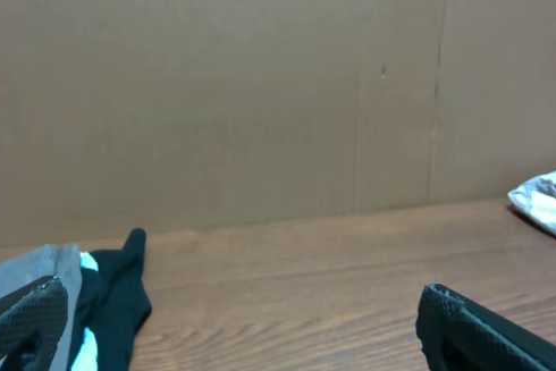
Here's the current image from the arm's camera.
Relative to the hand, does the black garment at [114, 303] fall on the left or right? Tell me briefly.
From what I can see, left.
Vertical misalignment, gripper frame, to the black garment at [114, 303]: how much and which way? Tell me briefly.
Just 0.269 m down.
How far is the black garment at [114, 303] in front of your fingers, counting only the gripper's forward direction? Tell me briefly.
0.254 m more.
